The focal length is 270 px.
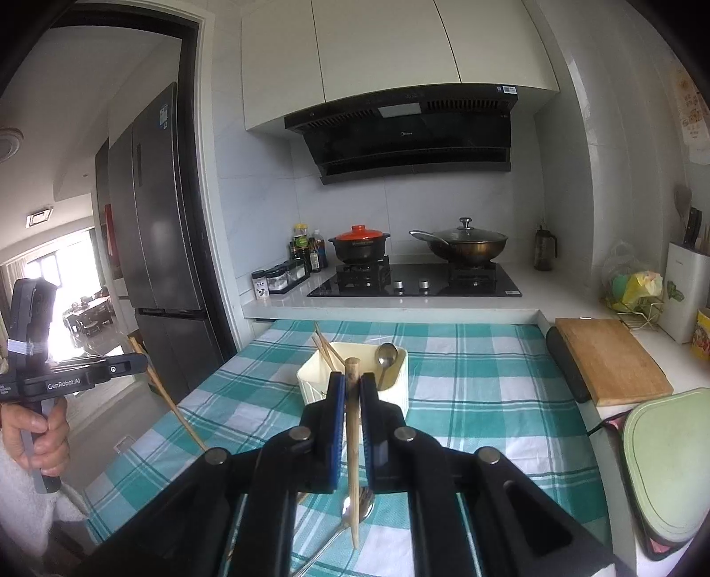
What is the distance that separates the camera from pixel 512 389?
0.467 metres

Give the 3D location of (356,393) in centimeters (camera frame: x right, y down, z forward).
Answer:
(0.3, 3.8, 11.5)

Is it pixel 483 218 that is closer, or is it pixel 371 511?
pixel 371 511

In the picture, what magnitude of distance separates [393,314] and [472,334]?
0.801ft

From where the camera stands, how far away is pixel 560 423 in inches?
13.65

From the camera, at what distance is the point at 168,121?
747mm

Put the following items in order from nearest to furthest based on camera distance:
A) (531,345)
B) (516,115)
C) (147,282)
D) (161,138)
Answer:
1. (531,345)
2. (161,138)
3. (516,115)
4. (147,282)

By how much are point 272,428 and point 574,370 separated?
605 millimetres

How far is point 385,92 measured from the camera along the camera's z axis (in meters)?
0.734

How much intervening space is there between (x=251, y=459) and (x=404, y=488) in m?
0.047

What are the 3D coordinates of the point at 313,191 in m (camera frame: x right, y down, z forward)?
(-0.193, -0.609, 1.343)

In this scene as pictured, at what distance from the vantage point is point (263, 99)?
853 mm

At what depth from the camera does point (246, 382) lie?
628 millimetres

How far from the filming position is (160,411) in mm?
1596

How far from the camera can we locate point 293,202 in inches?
53.21

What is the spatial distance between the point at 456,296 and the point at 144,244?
1423mm

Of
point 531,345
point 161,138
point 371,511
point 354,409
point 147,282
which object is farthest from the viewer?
point 147,282

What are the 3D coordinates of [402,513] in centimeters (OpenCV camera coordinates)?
(7.0, 27.8, 28.6)

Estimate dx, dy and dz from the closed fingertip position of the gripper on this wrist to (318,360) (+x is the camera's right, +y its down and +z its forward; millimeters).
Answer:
(-59, 59, 352)

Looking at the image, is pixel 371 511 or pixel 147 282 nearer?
pixel 371 511

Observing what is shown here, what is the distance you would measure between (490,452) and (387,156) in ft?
4.040

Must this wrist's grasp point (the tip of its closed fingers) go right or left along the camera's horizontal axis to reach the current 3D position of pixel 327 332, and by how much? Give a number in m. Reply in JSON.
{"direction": "left", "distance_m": 0.071}

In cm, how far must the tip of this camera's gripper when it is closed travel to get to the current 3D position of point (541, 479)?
38.1

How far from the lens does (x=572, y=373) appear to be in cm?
39.4

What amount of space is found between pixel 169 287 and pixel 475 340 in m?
1.260

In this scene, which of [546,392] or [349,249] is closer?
[546,392]

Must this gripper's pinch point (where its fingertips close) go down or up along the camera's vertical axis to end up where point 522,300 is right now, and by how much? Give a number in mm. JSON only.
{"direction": "up", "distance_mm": 57}
